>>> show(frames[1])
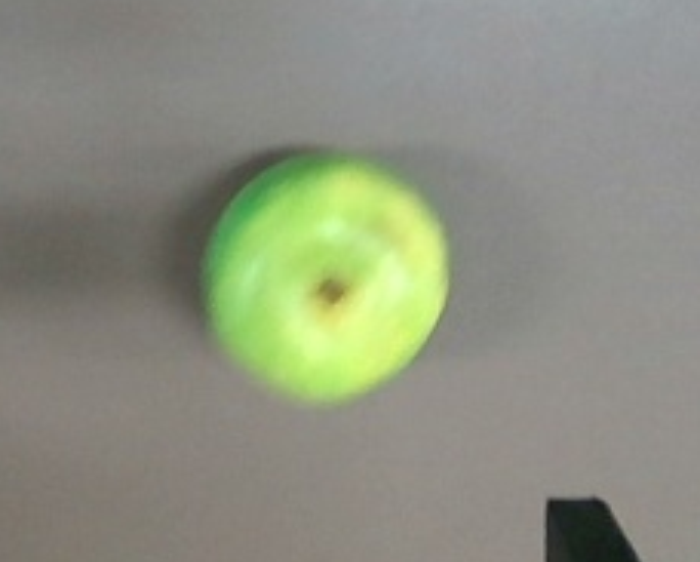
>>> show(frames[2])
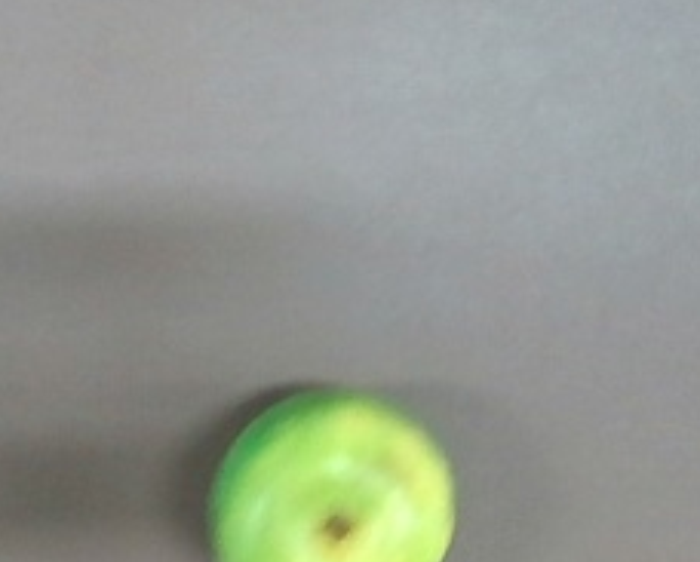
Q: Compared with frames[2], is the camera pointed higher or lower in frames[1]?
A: lower
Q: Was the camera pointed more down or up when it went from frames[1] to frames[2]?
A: up
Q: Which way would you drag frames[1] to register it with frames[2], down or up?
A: down
